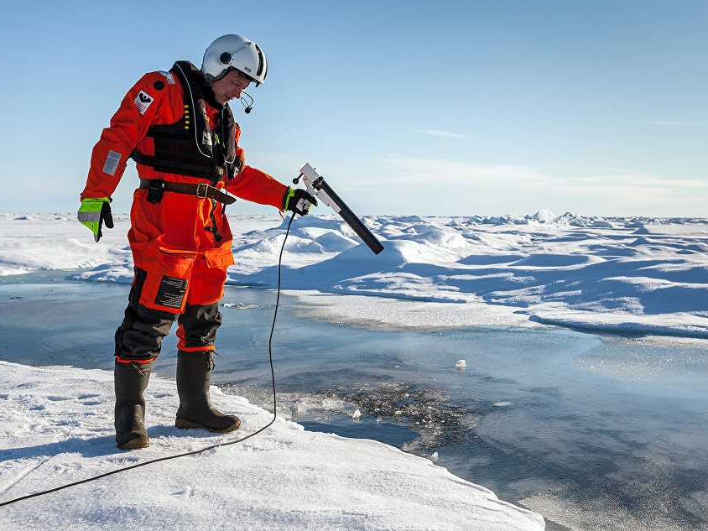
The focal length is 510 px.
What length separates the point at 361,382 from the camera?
343 centimetres

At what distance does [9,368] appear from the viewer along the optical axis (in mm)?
3185

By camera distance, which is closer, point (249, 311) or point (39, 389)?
point (39, 389)

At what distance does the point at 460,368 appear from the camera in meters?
3.86

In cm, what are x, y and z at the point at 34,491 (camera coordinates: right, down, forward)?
(-91, 65, 147)

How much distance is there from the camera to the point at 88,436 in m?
1.96

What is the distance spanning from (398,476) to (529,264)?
28.9ft

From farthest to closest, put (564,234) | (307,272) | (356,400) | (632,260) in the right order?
1. (564,234)
2. (307,272)
3. (632,260)
4. (356,400)

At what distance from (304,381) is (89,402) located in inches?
54.3

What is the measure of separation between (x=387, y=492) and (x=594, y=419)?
1.77 metres

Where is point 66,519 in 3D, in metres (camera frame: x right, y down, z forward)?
(-0.73, 0.65, 1.31)

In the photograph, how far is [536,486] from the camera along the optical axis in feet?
6.70

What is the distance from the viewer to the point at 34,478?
155 cm

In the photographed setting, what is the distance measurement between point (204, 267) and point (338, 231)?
14.9 m

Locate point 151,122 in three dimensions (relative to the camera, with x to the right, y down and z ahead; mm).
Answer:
(-759, -534, 1918)

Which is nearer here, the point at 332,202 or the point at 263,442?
the point at 263,442

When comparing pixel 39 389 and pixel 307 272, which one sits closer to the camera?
pixel 39 389

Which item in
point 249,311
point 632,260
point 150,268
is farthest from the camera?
point 632,260

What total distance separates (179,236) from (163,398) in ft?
3.31

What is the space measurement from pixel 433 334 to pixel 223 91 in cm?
375

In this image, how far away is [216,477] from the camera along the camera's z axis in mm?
1602

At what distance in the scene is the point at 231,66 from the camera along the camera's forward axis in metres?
2.03

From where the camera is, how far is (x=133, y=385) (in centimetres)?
192
